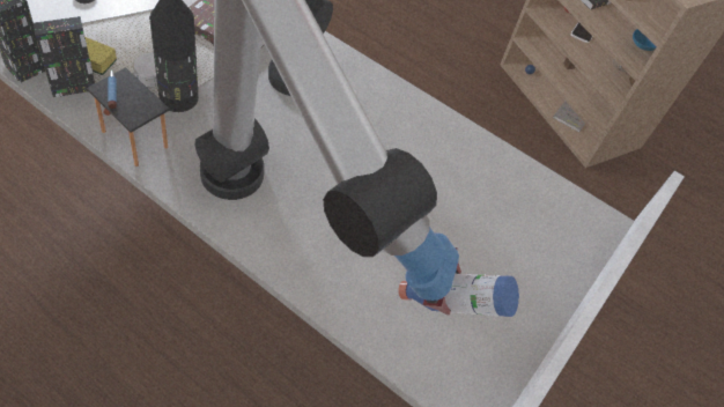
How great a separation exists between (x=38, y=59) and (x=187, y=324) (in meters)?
1.010

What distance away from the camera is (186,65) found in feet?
4.800

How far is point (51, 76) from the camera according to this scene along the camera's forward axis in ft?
4.887

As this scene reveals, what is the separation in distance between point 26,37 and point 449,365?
43.21 inches

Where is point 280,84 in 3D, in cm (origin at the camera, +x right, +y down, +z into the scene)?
(-18.5, -26.9, 161.8)

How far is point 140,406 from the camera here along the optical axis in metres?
2.082

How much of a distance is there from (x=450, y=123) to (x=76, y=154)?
153.7 centimetres

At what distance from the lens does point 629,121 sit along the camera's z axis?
271.5 centimetres

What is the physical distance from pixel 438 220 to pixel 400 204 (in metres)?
0.614

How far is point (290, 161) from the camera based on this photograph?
5.026ft

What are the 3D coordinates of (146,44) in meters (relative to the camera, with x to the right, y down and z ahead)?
(-0.513, -0.379, 1.671)

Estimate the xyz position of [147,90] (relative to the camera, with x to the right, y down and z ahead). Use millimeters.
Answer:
(-433, -227, 1418)

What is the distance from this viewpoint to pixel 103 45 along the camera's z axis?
159.9cm

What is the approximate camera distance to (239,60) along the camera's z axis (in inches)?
45.63

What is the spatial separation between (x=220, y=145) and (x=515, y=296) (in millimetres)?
617

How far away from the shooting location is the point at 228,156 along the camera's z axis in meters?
1.355

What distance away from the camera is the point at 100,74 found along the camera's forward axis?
1.594 m
